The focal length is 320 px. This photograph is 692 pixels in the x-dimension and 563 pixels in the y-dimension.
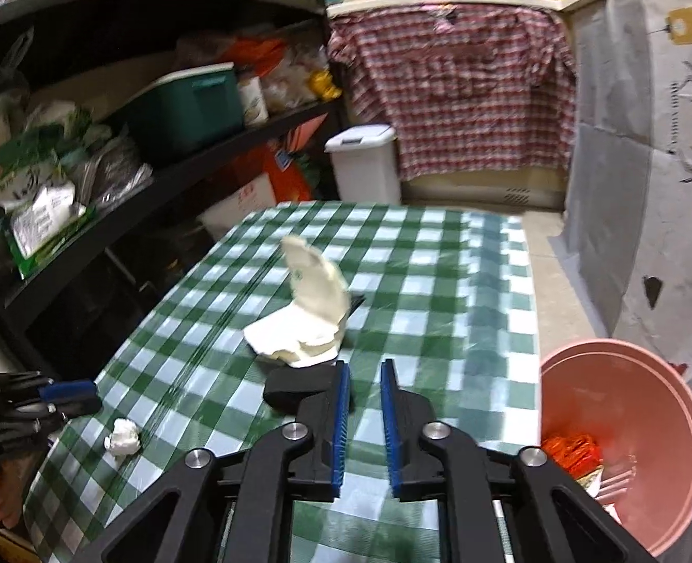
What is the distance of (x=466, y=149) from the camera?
38.34 inches

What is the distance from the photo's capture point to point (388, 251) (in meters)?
0.41

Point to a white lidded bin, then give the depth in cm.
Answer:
[365, 162], 91.6 cm

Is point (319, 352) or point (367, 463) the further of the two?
point (319, 352)

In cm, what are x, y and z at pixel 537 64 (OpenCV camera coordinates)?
(57.6, -68.2, 67.3)

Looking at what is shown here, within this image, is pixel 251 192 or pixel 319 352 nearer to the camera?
pixel 319 352

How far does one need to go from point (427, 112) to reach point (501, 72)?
29.9cm

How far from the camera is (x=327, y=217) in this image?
52.2 centimetres

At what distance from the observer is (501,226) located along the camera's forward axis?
0.42m

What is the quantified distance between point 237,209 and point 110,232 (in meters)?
0.34

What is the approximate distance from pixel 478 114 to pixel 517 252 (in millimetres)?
771

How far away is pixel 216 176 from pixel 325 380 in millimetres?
587

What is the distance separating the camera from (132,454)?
0.22m

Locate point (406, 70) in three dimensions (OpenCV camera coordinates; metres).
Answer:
(0.190, -0.707, 0.875)

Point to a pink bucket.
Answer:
(673,420)

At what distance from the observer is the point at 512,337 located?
0.26 metres

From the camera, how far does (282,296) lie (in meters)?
0.37

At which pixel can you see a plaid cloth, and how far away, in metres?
[461, 94], 0.871 metres

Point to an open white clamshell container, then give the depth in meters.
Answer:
(305, 317), 0.329 meters

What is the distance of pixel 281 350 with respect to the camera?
0.27m

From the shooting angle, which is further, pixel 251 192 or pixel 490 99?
pixel 490 99
